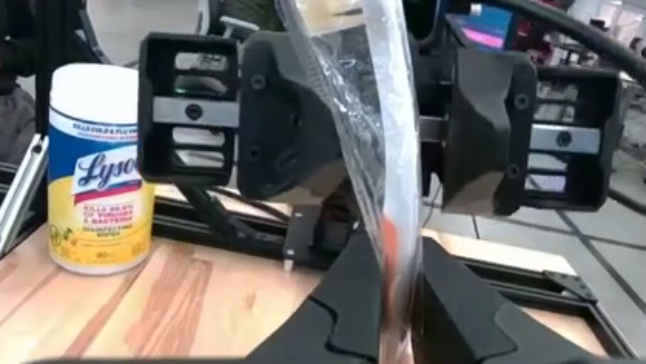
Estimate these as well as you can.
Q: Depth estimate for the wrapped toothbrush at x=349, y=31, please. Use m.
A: 0.094 m
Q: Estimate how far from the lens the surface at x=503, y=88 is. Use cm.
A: 16.7 cm
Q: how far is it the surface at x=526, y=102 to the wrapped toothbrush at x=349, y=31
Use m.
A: 0.108 m
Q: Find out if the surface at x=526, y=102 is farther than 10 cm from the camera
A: yep
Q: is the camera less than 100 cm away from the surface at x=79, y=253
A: yep
